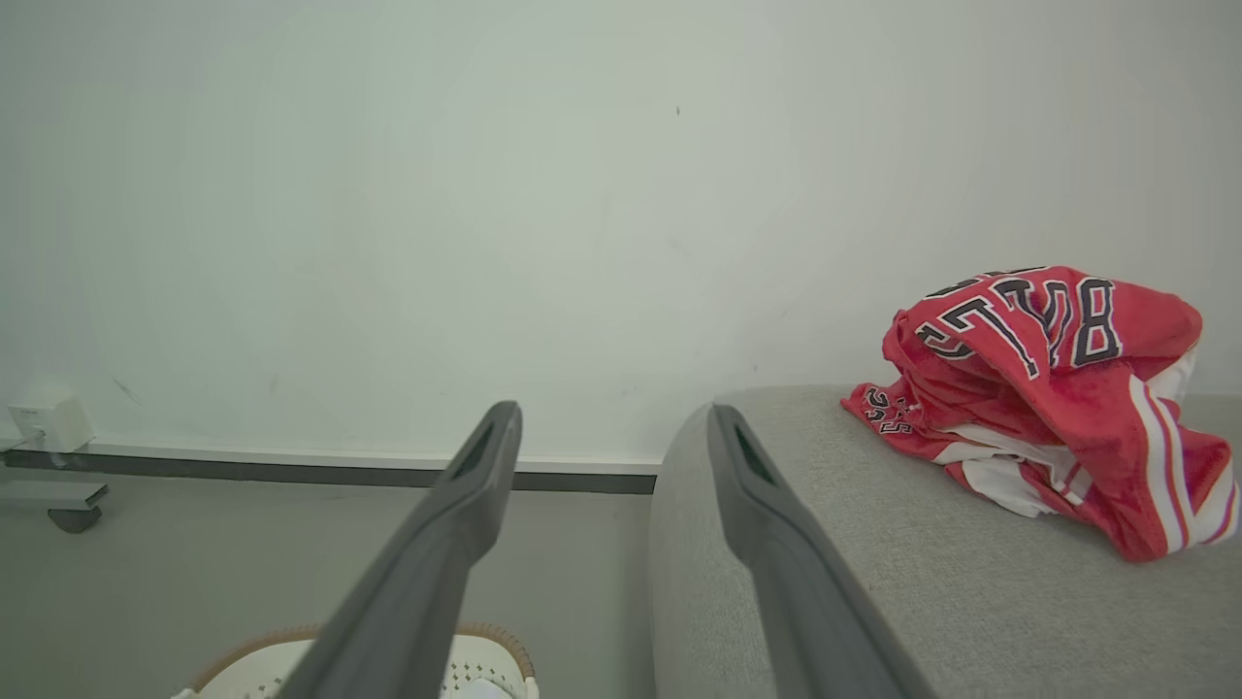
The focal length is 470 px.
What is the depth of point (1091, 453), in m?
0.250
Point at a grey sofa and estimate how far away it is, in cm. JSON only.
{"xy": [958, 596], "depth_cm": 24.8}
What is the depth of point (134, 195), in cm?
61.8
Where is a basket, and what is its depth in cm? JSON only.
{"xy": [484, 669], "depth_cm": 46.6}
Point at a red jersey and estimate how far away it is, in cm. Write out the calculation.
Location: (1054, 388)
Edges: (1019, 515), (1114, 280)
Size in the image = sqrt((1114 - 1019)^2 + (515 - 280)^2) = 253 px
Physical size: about 15.7 cm
Depth = focal length * physical size / size in the image = 470 * 15.7 / 253 = 29.2 cm
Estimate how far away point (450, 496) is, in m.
0.083
